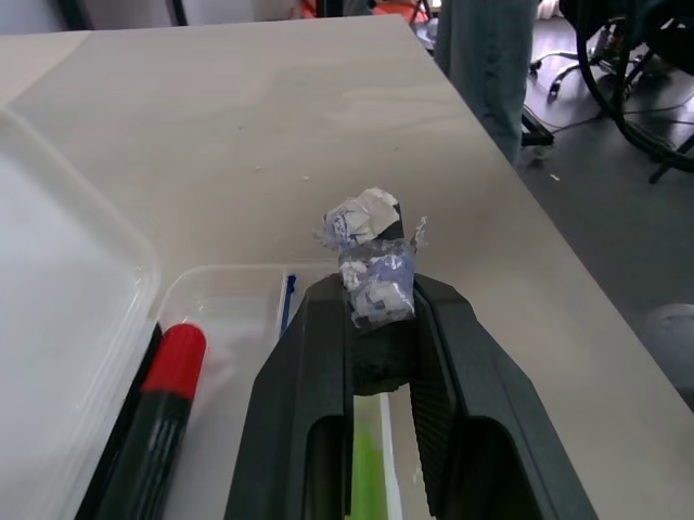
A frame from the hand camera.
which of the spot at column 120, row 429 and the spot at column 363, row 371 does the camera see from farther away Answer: the spot at column 120, row 429
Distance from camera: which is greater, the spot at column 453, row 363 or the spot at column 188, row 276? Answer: the spot at column 188, row 276
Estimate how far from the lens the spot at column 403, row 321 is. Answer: approx. 8.2 centimetres
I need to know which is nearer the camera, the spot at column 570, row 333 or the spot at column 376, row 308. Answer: the spot at column 376, row 308
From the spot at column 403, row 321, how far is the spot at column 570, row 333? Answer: approx. 11.8 centimetres
